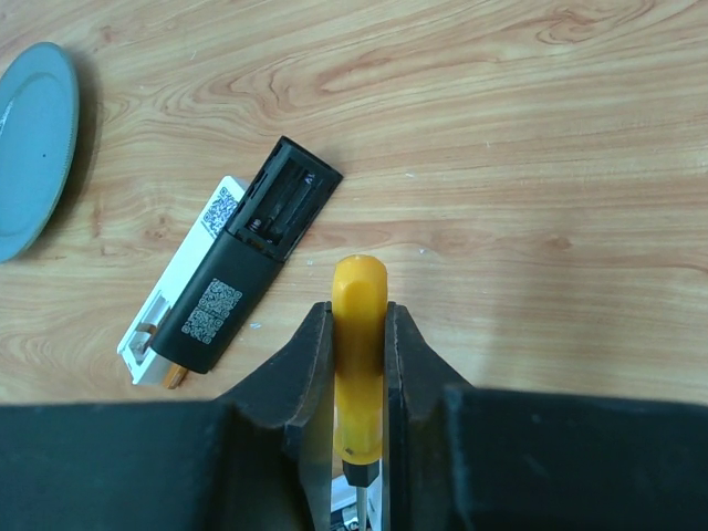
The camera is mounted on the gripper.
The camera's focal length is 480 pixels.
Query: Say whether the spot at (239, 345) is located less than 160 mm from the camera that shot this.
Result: No
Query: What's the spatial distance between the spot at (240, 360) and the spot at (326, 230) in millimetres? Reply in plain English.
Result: Around 97 mm.
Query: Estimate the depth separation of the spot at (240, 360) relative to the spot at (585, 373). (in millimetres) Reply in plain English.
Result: 102 mm more distance.
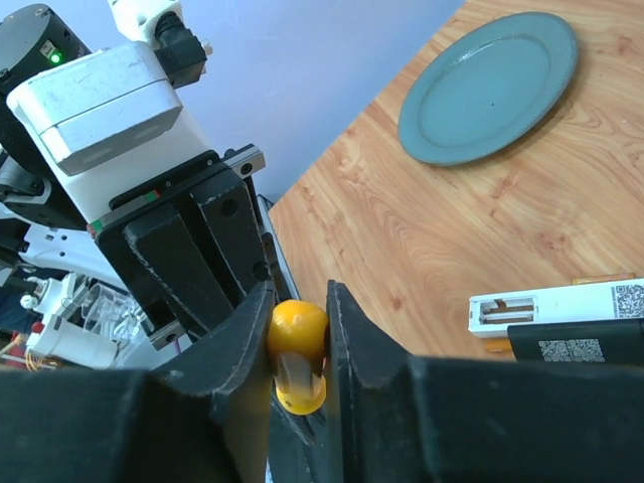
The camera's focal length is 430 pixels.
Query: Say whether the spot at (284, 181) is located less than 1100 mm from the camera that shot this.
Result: Yes
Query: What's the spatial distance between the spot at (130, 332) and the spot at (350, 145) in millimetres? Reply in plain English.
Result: Around 614 mm.
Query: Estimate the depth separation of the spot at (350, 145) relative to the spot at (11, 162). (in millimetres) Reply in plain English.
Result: 441 mm more distance.
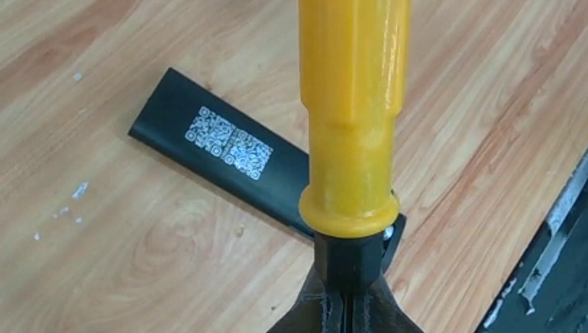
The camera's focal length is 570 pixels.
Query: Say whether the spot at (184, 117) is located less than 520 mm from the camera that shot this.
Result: Yes
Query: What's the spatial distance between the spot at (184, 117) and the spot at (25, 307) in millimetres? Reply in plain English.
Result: Around 107 mm.
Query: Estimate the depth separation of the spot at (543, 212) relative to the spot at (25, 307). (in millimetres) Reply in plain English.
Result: 119 mm more distance.
